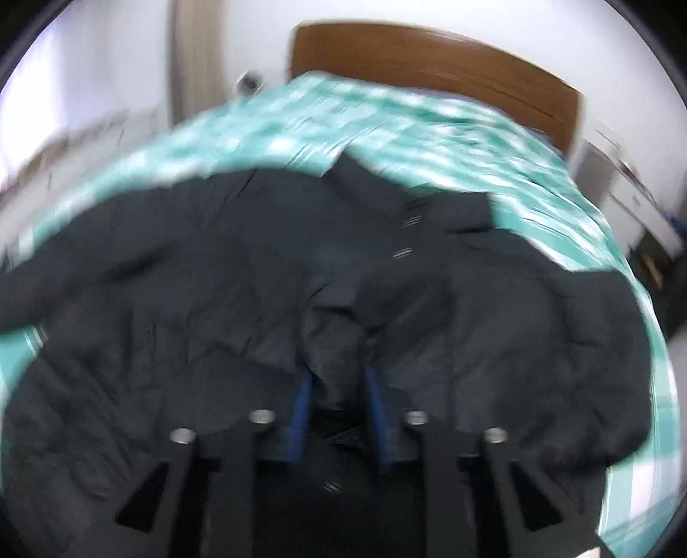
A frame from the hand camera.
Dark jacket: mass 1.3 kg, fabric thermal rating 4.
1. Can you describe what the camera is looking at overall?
A dark jacket is spread out on a bed with a teal and white patterned cover. A brown wooden headboard stands at the far end against a pale wall. The gripper reaches in from the bottom of the view, in front of the jacket.
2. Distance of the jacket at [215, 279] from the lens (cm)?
18.7
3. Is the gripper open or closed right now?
The gripper is open, with a gap between its fingers.
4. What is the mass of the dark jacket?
The dark jacket has a mass of 1.3 kg.
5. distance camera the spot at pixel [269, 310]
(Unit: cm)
17.2
